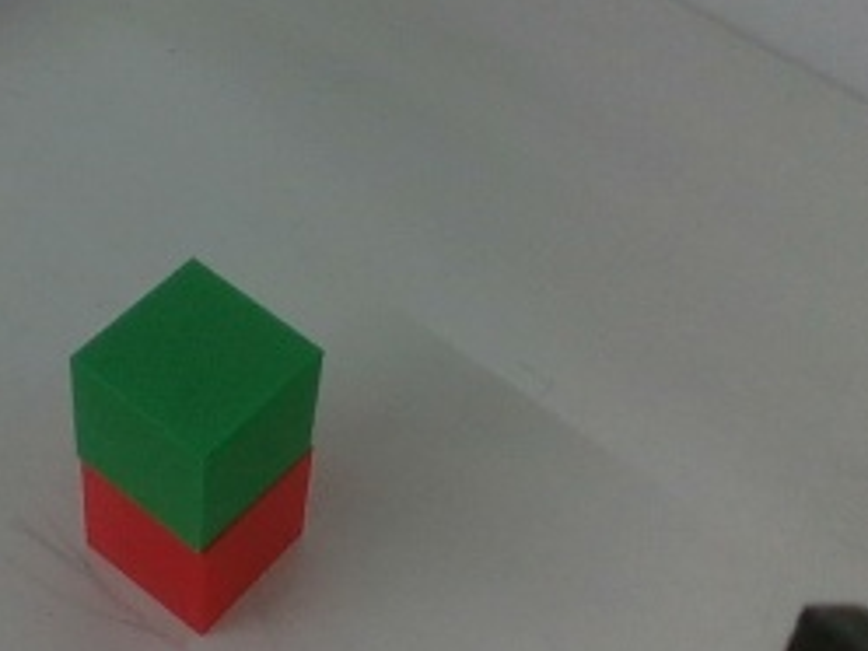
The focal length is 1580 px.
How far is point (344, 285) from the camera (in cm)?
57.8
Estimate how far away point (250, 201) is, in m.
0.599
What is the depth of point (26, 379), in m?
0.549
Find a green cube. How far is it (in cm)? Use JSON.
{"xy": [194, 376], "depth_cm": 43.3}
